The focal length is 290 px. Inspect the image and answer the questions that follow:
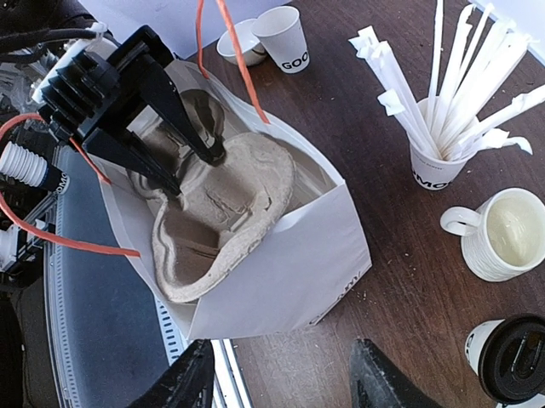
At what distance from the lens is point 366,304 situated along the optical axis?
0.342 m

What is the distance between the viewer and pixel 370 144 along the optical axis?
0.413m

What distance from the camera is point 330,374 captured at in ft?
1.069

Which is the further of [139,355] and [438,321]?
[139,355]

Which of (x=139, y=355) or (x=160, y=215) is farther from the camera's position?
(x=139, y=355)

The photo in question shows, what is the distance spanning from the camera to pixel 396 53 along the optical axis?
45.1 cm

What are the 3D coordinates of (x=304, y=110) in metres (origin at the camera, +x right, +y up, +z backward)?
(0.047, 0.158, -0.476)

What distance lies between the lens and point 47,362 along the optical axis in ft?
1.706

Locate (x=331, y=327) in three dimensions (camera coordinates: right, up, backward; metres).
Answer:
(0.071, -0.163, -0.348)

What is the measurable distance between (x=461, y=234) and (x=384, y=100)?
0.732 ft

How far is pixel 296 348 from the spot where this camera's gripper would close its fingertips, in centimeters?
29.9

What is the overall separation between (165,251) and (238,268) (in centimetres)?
5.6

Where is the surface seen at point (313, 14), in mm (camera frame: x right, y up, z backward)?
(84, 429, -563)

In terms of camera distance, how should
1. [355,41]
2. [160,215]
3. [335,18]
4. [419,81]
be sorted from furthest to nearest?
[335,18] > [419,81] > [355,41] > [160,215]

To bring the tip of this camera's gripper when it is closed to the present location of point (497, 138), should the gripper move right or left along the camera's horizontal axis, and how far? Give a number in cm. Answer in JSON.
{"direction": "right", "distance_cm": 14.2}

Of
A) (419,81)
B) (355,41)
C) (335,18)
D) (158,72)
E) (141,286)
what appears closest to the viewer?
(158,72)

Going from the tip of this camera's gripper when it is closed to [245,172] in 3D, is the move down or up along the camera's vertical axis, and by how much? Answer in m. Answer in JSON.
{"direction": "up", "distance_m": 0.075}

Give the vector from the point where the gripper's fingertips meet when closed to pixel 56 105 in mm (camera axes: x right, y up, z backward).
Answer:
(-88, 92, 6)

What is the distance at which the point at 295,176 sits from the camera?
0.153 metres

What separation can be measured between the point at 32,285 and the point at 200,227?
861mm

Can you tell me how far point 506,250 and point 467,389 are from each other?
0.186 m

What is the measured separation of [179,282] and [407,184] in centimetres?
33.2

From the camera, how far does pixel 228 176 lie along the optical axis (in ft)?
0.666

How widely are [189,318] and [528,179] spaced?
0.449m

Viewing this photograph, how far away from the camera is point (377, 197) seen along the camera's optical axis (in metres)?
0.384

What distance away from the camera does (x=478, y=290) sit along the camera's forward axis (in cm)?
29.4
